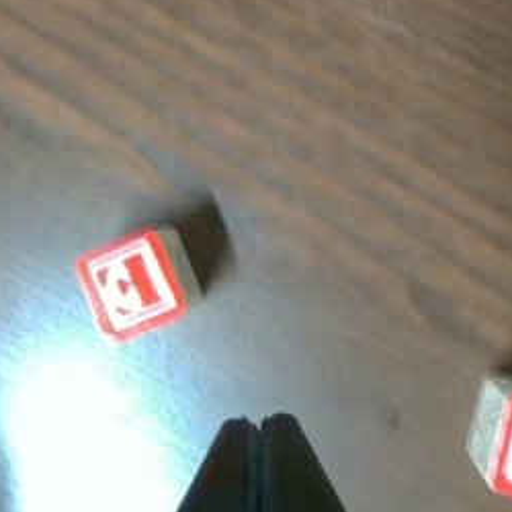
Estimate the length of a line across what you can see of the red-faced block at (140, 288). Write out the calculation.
Actual span ≈ 3.1 cm
Endpoints: (121, 238), (156, 328)
Span in pixels = √((156 - 121)² + (328 - 238)²) = 97 px
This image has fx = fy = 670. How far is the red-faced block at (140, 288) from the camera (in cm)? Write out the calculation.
Depth = focal length · actual span / span in pixels = 670 · 3.1 / 97 = 21.4 cm
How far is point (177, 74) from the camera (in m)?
0.245
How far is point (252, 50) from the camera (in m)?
0.242
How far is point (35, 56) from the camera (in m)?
0.251
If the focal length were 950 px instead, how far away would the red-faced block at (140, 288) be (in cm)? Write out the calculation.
Depth = focal length · actual span / span in pixels = 950 · 3.1 / 97 = 30.4 cm
